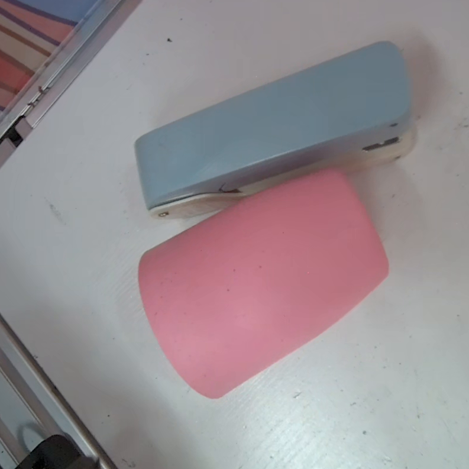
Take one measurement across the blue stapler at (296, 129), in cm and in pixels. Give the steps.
Physical span: about 13.8 cm
Edge pixels: (140, 182), (412, 91)
Span in pixels = sqrt((412 - 140)^2 + (182 - 91)^2) = 287 px
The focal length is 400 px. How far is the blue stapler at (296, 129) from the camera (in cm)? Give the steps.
Depth = focal length * physical span / span in pixels = 400 * 13.8 / 287 = 19.2 cm
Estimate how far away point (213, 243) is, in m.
0.179
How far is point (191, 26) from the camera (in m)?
0.249
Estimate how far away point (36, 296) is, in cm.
26.3
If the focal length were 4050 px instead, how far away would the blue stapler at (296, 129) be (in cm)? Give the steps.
Depth = focal length * physical span / span in pixels = 4050 * 13.8 / 287 = 194.7 cm
